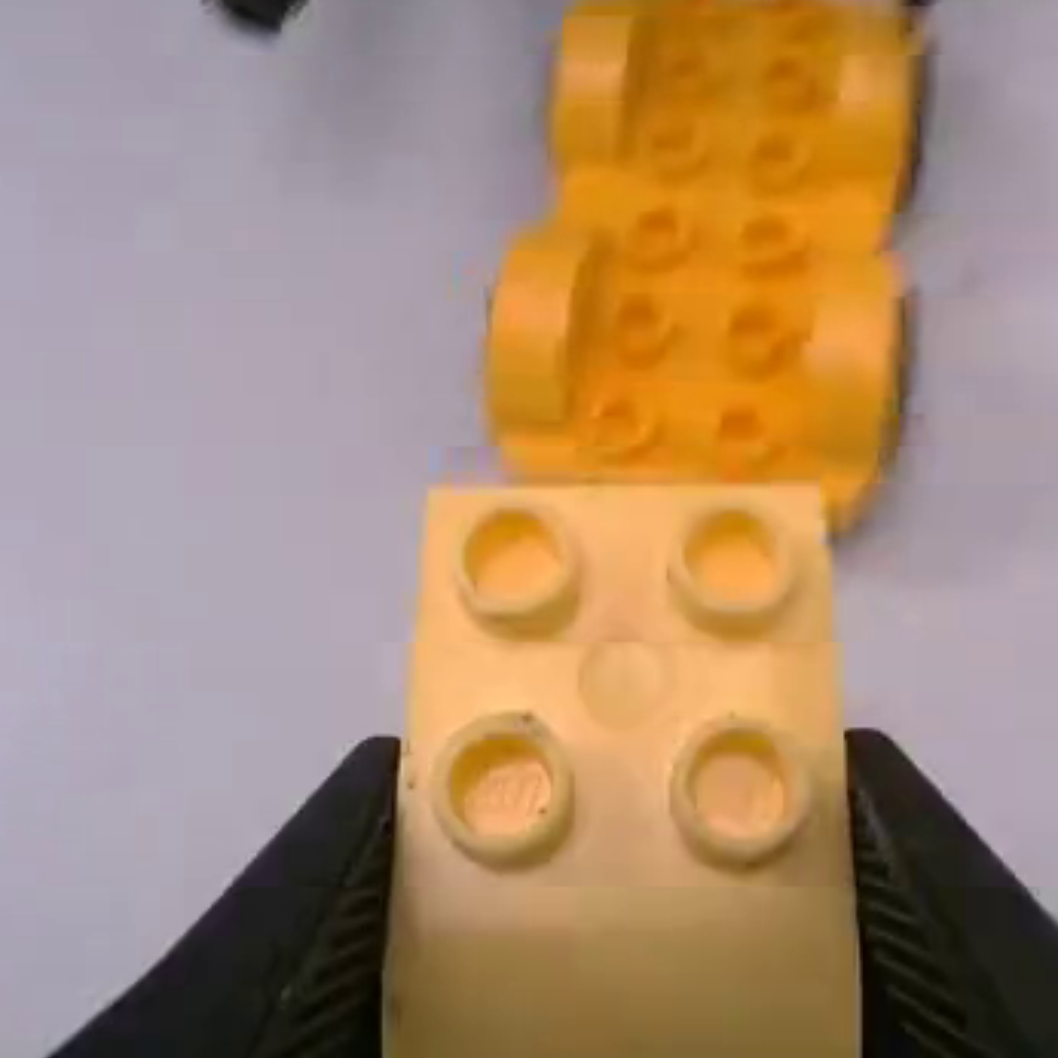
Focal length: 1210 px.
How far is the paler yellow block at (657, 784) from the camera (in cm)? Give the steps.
Real size ≈ 3.1 cm
Edge pixels: (402, 784), (842, 784)
Apparent size = 842 − 402 = 440 px
Depth = focal length × real size ÷ apparent size = 1210 × 3.1 ÷ 440 = 8.5 cm
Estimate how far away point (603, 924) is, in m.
0.082
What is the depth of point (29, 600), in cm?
18.0
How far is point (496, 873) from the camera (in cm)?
8.3
